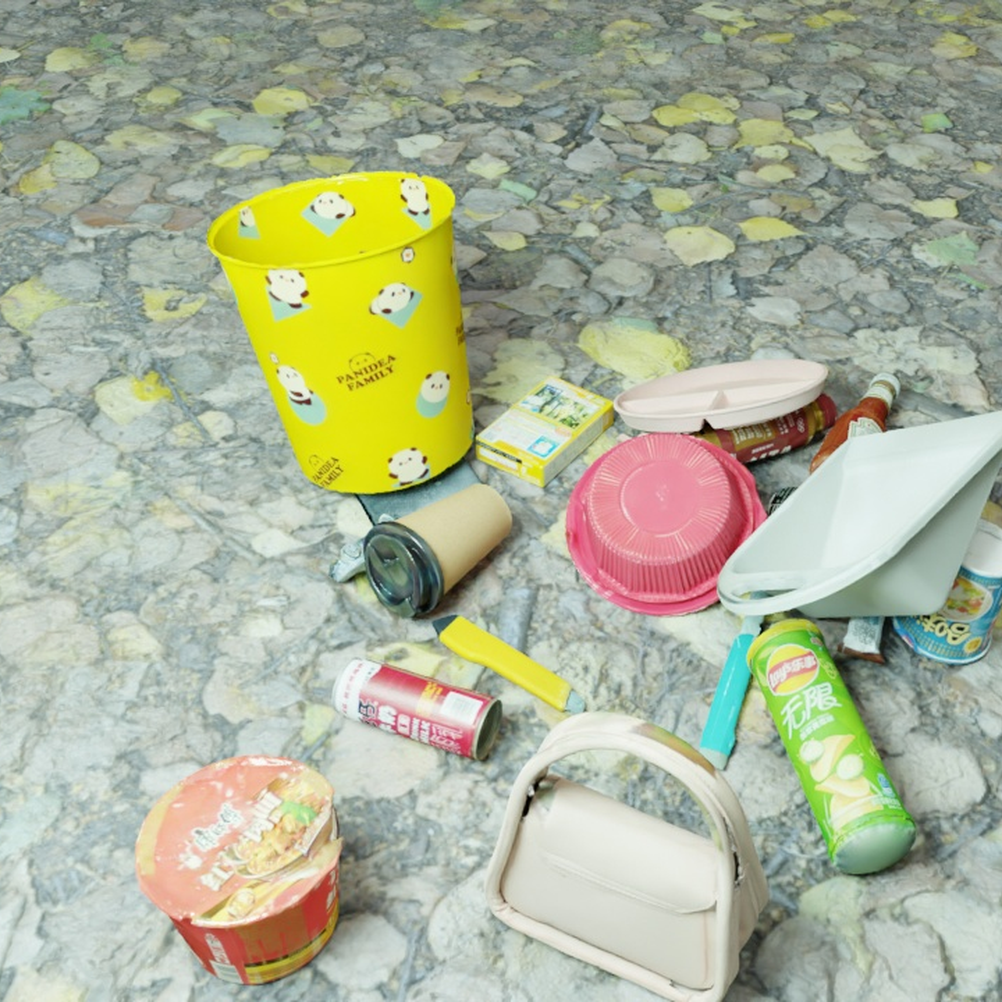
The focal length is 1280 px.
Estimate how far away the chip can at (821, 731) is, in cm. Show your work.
Edges: (766, 627), (886, 868)
Actual size across the line of sight ≈ 22.2 cm
Size in the image = sqrt((886 - 766)^2 + (868 - 627)^2) = 269 px
Distance = focal length * actual size / size in the image = 1280 * 22.2 / 269 = 105.6 cm
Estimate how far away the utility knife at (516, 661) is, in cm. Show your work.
Edges: (433, 619), (585, 709)
Actual size across the line of sight ≈ 15.6 cm
Size in the image = sqrt((585 - 433)^2 + (709 - 619)^2) = 177 px
Distance = focal length * actual size / size in the image = 1280 * 15.6 / 177 = 112.8 cm
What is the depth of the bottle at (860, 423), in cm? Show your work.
Edges: (897, 378), (811, 473)
Actual size across the line of sight ≈ 13.9 cm
Size in the image = sqrt((897 - 811)^2 + (473 - 378)^2) = 128 px
Distance = focal length * actual size / size in the image = 1280 * 13.9 / 128 = 139.0 cm
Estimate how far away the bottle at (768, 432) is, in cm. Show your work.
Edges: (696, 437), (831, 399)
Actual size across the line of sight ≈ 15.0 cm
Size in the image = sqrt((831 - 696)^2 + (437 - 399)^2) = 140 px
Distance = focal length * actual size / size in the image = 1280 * 15.0 / 140 = 137.1 cm
